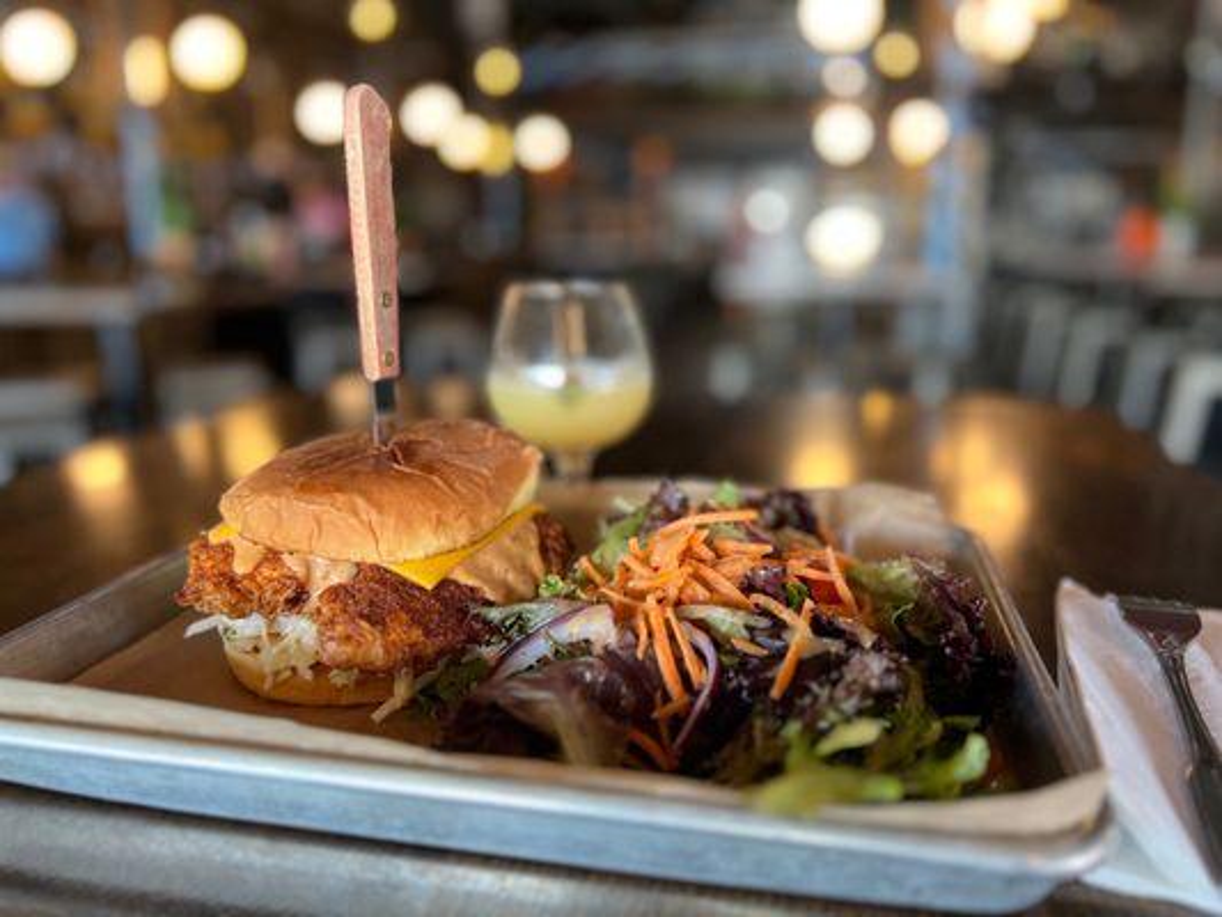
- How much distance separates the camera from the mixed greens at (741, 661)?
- 47.9 cm
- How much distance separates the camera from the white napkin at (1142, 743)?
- 45.5 cm
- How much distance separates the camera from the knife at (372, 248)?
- 52.1 cm
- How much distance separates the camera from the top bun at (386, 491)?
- 53.3 cm
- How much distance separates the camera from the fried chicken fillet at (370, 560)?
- 52.8 cm
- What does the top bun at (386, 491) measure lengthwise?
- 11.0 cm
